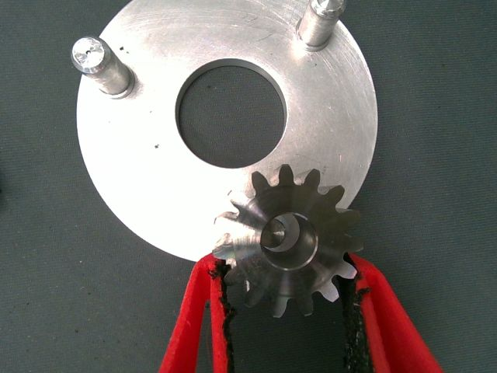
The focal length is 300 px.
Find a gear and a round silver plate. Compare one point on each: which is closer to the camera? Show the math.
Gear: at (269, 254), depth ~ 8.1 cm
Round silver plate: at (168, 194), depth ~ 13.2 cm
Depths: 8.1 < 13.2
Closer to the camera: gear
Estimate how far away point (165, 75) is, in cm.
13.2
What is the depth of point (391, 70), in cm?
14.9
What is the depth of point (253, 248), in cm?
8.0
